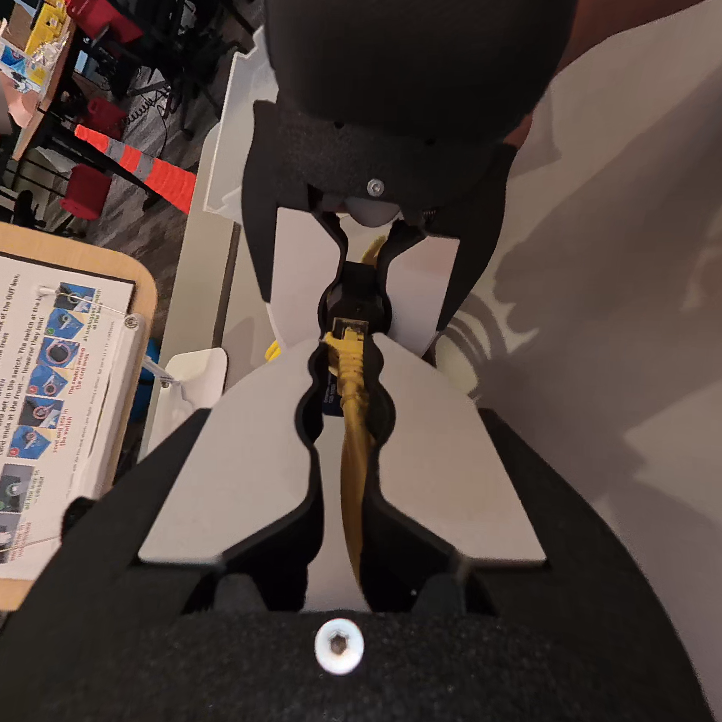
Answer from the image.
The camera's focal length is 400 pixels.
**Which one's nearer, the spot at <711, 183> or the spot at <419, 662>?
[1] the spot at <711, 183> [2] the spot at <419, 662>**
[2] the spot at <419, 662>

**what depth is the spot at <704, 555> at
[1] 33.8 cm [2] 58.7 cm [3] 19.5 cm [4] 11.3 cm**
[3] 19.5 cm

**is the spot at <456, 206> closer than 20 cm to the camera
[1] No [2] Yes**
[2] Yes

**distance from camera to the spot at <284, 516>?
[1] 6.8 cm [2] 4.6 cm [3] 3.2 cm**
[1] 6.8 cm

**what is distance of the spot at <125, 344> to the camera
[1] 17.4 cm [2] 37.4 cm [3] 25.5 cm [4] 11.9 cm**
[2] 37.4 cm

**Where along the depth axis is the spot at <45, 530>, counting from the camera?
[1] 20.3 cm [2] 33.6 cm**
[2] 33.6 cm

